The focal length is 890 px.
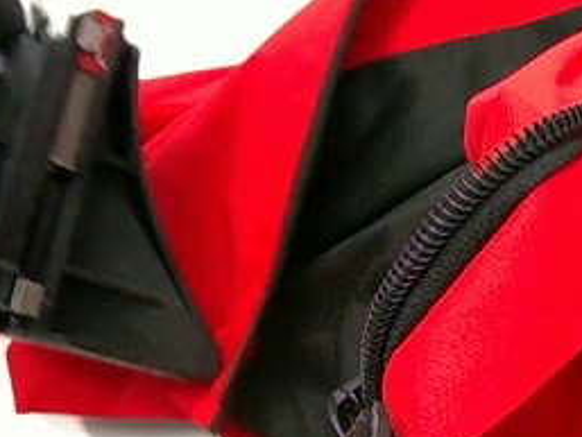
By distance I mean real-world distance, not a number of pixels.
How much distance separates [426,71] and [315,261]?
84 mm

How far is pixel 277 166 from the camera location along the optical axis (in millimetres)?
326

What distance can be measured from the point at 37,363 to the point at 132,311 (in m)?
0.088

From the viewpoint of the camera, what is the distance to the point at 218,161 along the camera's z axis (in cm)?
33.8

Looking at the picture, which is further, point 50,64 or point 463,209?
point 50,64

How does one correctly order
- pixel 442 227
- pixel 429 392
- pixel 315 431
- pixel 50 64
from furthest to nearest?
pixel 315 431 → pixel 50 64 → pixel 442 227 → pixel 429 392

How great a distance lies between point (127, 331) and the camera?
0.311 metres

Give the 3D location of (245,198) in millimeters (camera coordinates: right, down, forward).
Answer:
(-15, -7, 333)

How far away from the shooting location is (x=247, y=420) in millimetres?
347

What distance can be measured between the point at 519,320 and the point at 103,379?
0.270 meters

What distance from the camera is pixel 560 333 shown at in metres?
0.127

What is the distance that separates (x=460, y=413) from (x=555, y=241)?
1.29 inches

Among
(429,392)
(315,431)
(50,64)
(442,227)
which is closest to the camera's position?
(429,392)

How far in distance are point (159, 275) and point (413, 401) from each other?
0.679 ft

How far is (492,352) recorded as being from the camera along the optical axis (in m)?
0.121

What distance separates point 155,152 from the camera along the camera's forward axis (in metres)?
0.350

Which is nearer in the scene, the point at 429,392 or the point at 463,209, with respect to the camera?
the point at 429,392

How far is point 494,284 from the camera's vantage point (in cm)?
12.7

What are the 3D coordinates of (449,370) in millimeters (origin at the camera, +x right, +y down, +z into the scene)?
(22, 21, 119)

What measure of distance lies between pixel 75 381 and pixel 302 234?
4.47 inches

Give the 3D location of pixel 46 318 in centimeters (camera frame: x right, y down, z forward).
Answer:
(-7.2, 3.1, 28.1)

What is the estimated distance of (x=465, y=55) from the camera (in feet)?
1.127

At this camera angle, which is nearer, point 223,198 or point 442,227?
point 442,227
